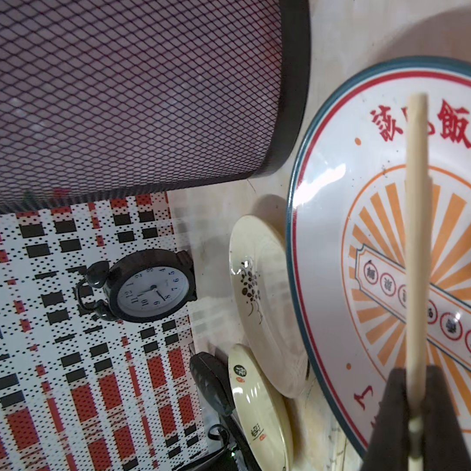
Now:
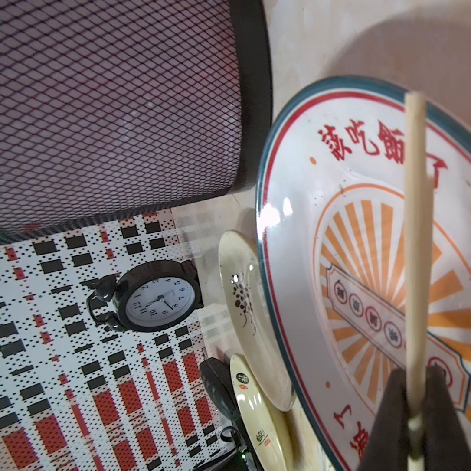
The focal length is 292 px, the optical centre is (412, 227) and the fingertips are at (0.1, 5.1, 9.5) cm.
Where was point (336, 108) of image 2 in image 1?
[396, 88]
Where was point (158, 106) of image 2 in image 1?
[200, 83]
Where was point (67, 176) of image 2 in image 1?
[106, 145]
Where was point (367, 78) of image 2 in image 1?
[437, 58]
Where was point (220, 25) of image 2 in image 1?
[270, 9]
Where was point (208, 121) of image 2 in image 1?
[247, 101]
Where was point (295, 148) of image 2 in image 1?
[341, 129]
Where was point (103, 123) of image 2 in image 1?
[148, 95]
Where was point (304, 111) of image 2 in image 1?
[360, 91]
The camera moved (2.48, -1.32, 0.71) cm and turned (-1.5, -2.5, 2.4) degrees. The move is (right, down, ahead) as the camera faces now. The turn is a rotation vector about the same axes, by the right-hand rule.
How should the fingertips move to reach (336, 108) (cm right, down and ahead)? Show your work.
Same point in image 1: (396, 88)
Lens distortion: small
Without the rotation = (396, 88) rotated by (1.5, 2.5, -2.4) degrees = (403, 79)
Shift in x = 403 − 336 = 67 px
Pixels from centre = 403 − 412 = -9 px
Depth = (focal length × move right − pixels from centre × move ahead) ÷ shift = (292 × 2.48 − (-9) × 0.71) ÷ 67 = (724.16 − (-6.39)) ÷ 67 = 730.55 ÷ 67 = 10.9 cm
Right of the camera ≈ -2.8 cm
Down from the camera ≈ -4.1 cm
From the fingertips = (right, down, depth) − fingertips = (-2.8, -4.1, 10.9) − (0.1, 5.1, 9.5) = (-2.9, -9.2, 1.4) cm
Is that point where the fingertips would close? no
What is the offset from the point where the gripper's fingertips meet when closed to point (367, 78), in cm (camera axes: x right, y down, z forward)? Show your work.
Same point in image 1: (437, 58)
Lens distortion: small
Without the rotation = (437, 58) rotated by (1.5, 2.5, -2.4) degrees = (443, 46)
Shift in x = 443 − 367 = 76 px
Pixels from centre = 443 − 412 = 31 px
Depth = (focal length × move right − pixels from centre × move ahead) ÷ shift = (292 × 2.48 − 31 × 0.71) ÷ 76 = (724.16 − 22.01) ÷ 76 = 702.15 ÷ 76 = 9.2 cm
Right of the camera ≈ -1.4 cm
Down from the camera ≈ -4.4 cm
From the fingertips = (right, down, depth) − fingertips = (-1.4, -4.4, 9.2) − (0.1, 5.1, 9.5) = (-1.5, -9.5, -0.3) cm
Is that point where the fingertips would close? no
